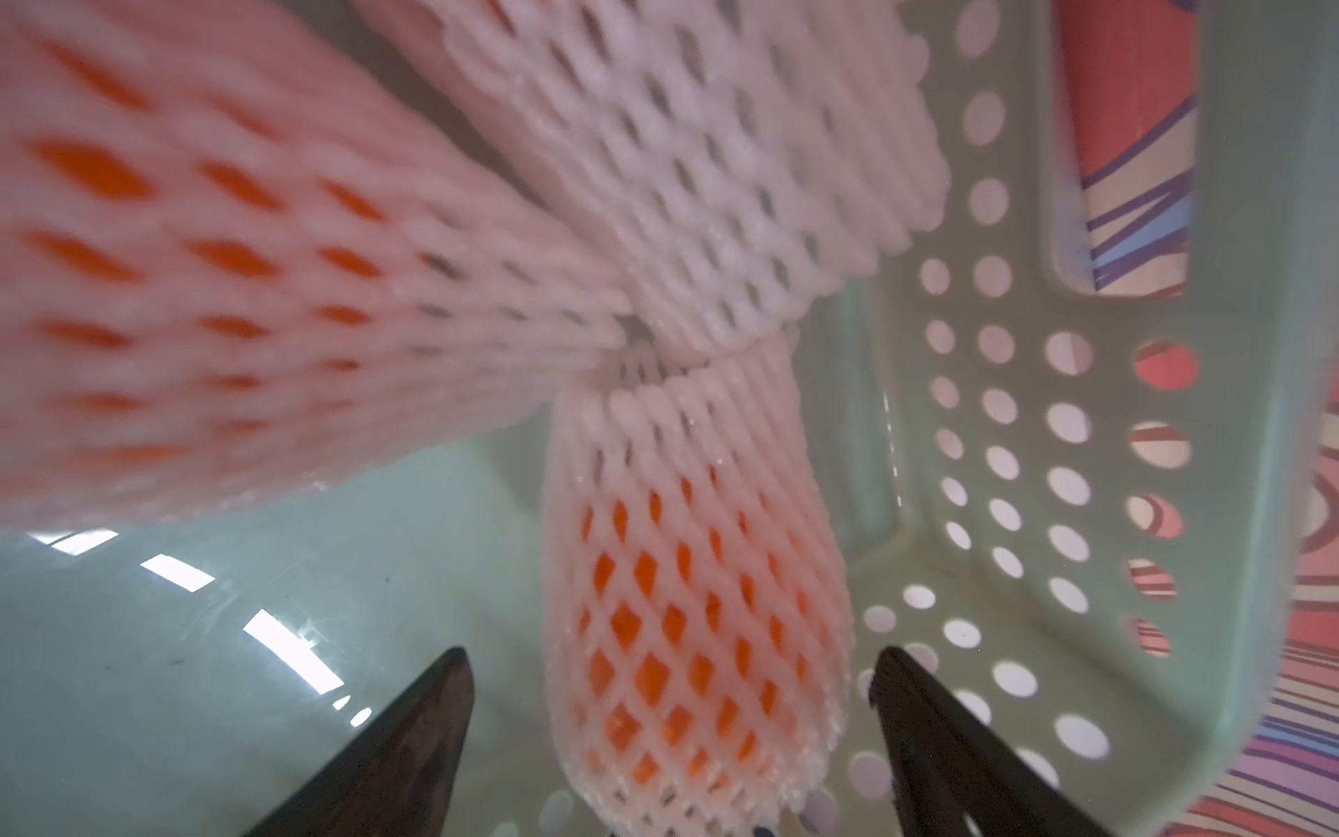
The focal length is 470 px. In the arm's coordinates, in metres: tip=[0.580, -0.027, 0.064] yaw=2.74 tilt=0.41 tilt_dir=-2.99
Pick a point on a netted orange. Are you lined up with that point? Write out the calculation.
Netted orange: pixel (697, 616)
Where the gripper would land: (672, 676)
Offset right in the image ≈ -0.001 m
Offset up in the image ≈ 0.023 m
Image right, in the arm's axes = (cos(yaw), sin(yaw)) = (cos(2.74), sin(2.74)) = (-0.920, 0.391)
Image up, in the arm's axes = (-sin(yaw), cos(yaw)) = (-0.391, -0.920)
Move = offset right × image right + offset up × image up = -0.001 × (-0.920, 0.391) + 0.023 × (-0.391, -0.920) = (-0.008, -0.022) m
New position = tip + move = (0.580, -0.027) + (-0.008, -0.022) = (0.572, -0.049) m
Distance to move = √((-0.008)² + (-0.022)²) = 0.023 m
Lined up (within 0.02 m)? 0.023 ≥ 0.02, so no
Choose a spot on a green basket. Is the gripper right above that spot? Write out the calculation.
Green basket: pixel (1014, 450)
Where the gripper would land: (672, 676)
Offset right in the image ≈ 0.089 m
Offset up in the image ≈ 0.034 m
Image right, in the arm's axes = (cos(yaw), sin(yaw)) = (cos(2.74), sin(2.74)) = (-0.920, 0.391)
Image up, in the arm's axes = (-sin(yaw), cos(yaw)) = (-0.391, -0.920)
Move = offset right × image right + offset up × image up = 0.089 × (-0.920, 0.391) + 0.034 × (-0.391, -0.920) = (-0.095, 0.004) m
New position = tip + move = (0.580, -0.027) + (-0.095, 0.004) = (0.485, -0.023) m
Distance to move = √((-0.095)² + 0.004²) = 0.095 m
Lined up (within 0.02 m)? 0.095 ≥ 0.02, so no
